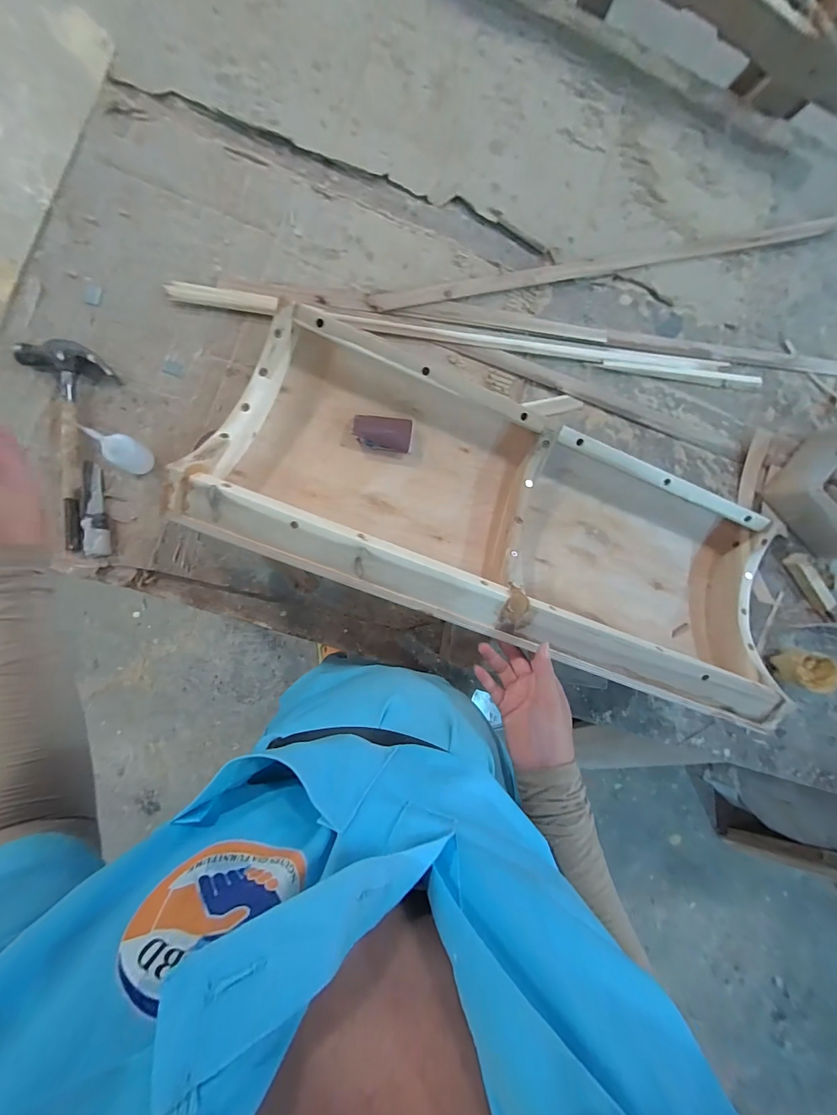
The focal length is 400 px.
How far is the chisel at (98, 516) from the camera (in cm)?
45.8
